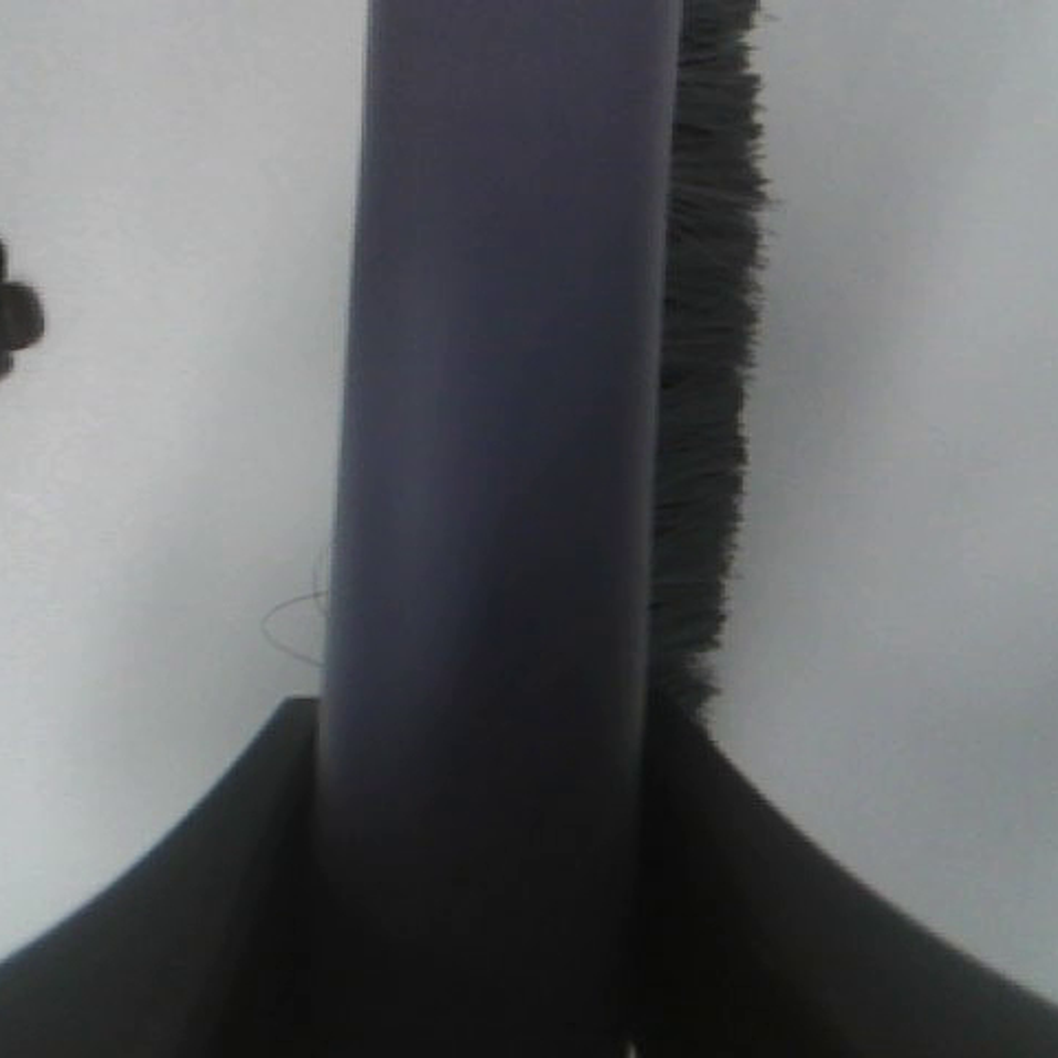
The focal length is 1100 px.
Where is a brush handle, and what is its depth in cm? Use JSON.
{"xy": [481, 717], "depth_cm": 8.6}
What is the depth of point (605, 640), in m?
0.09
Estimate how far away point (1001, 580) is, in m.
0.19
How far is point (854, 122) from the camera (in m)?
0.17
